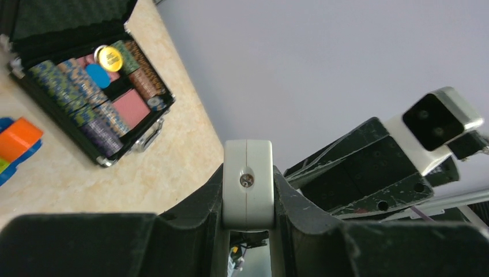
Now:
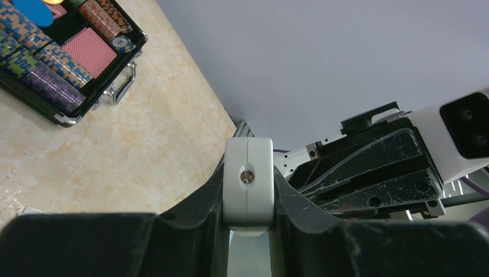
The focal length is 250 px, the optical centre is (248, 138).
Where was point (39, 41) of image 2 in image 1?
[99, 100]
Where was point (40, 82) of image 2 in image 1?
[93, 131]
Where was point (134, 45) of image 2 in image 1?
[164, 105]
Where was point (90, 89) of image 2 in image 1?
[126, 138]
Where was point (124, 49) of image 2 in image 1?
[156, 108]
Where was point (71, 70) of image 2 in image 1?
[116, 122]
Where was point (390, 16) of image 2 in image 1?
[380, 100]
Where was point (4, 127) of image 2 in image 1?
[59, 163]
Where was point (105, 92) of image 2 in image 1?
[137, 141]
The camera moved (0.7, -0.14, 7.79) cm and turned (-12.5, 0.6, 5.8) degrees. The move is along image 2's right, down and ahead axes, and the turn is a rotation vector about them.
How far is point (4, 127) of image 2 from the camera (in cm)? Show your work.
Match in image 1: (59, 163)
Lens distortion: small
Without the rotation = (59, 163) rotated by (12.5, -0.6, -5.8) degrees = (57, 128)
Disparity in x = 57 − 4 = 53 px
Pixels from centre = 57 − 248 = -191 px
Depth = (focal length × move right − pixels from centre × move ahead) / disparity = (250 × 0.7 − (-191) × 7.79) / 53 = (175 − (-1487.89)) / 53 = 1662.89 / 53 = 31.4 cm
